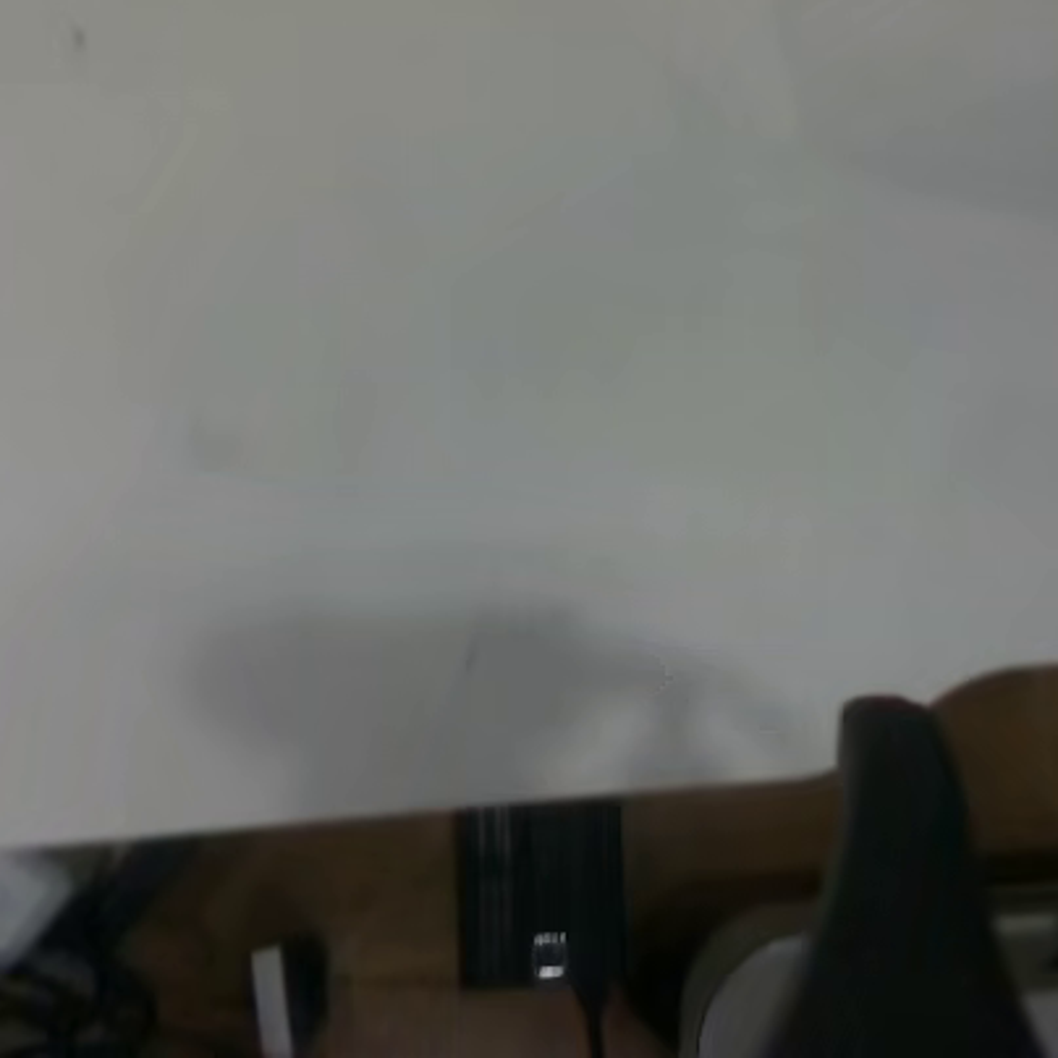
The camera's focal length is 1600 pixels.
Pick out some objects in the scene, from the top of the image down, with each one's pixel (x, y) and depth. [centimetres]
black object: [540, 889], 126.0 cm
black object: [289, 978], 125.3 cm
black cable: [590, 993], 125.9 cm

